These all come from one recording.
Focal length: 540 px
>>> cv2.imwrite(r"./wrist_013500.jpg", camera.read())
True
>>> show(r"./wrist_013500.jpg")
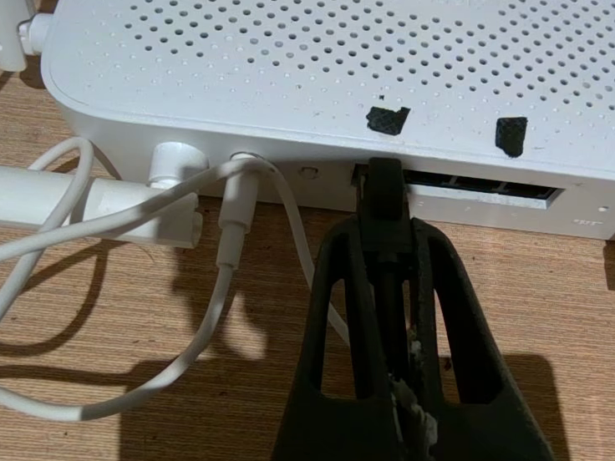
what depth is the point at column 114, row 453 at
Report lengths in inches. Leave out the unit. 5.1
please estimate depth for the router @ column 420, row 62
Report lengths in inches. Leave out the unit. 5.4
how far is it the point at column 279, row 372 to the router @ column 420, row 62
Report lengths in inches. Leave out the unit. 3.4
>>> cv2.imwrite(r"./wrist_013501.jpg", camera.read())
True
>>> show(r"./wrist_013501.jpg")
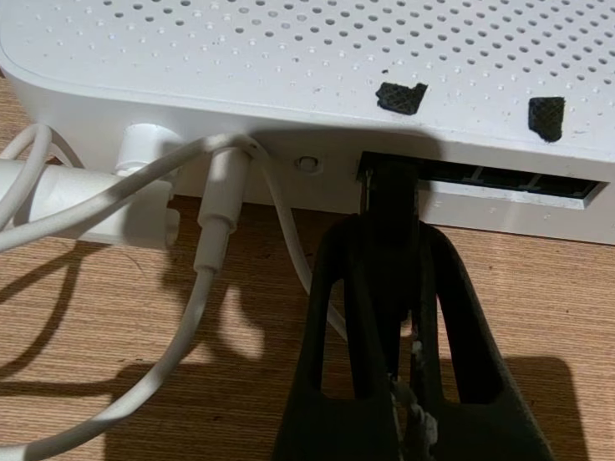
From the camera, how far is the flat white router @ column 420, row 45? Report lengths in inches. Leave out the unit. 4.3
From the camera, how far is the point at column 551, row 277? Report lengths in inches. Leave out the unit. 5.7
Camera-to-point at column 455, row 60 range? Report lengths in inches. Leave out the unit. 4.2
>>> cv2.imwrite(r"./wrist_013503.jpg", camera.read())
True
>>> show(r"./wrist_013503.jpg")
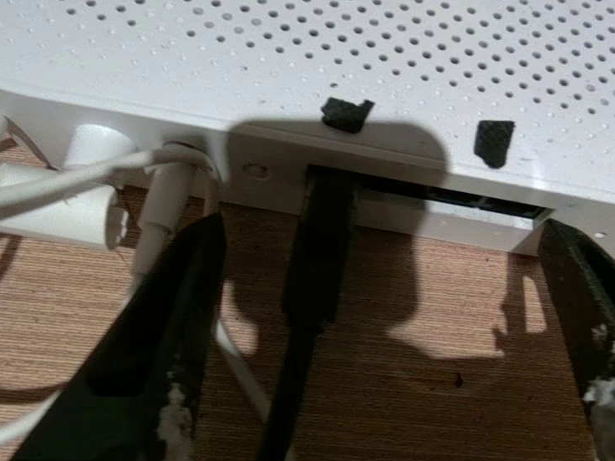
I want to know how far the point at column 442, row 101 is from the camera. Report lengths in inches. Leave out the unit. 4.4
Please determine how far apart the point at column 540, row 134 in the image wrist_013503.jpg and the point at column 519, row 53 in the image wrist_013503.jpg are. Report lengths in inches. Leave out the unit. 0.8
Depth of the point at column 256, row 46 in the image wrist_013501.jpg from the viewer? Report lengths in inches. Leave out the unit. 4.3
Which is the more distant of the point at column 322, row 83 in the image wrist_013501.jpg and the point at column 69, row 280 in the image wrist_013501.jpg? point at column 69, row 280 in the image wrist_013501.jpg
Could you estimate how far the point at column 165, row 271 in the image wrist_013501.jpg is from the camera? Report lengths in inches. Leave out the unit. 5.4
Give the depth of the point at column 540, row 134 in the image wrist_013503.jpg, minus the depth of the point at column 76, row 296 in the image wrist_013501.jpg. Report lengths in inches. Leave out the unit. -1.0
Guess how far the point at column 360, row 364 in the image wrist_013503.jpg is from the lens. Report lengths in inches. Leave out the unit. 5.0
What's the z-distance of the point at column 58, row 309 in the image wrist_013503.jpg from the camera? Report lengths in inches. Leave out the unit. 5.0
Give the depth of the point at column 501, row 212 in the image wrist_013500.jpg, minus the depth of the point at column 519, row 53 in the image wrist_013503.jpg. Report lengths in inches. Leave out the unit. 1.3
